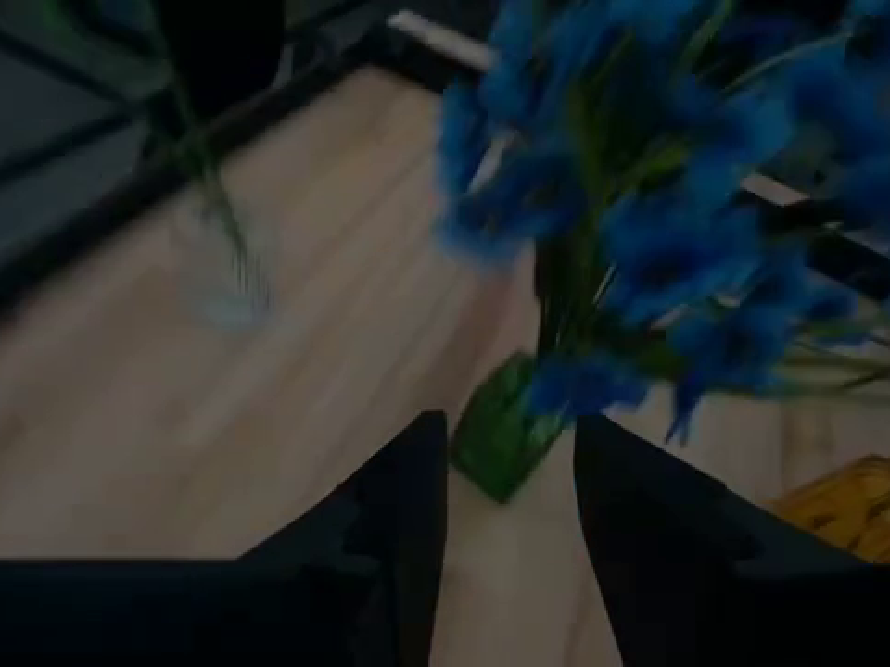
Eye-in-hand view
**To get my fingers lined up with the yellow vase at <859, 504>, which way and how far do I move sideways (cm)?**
right 23.2

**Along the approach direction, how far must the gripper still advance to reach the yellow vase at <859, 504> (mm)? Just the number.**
211

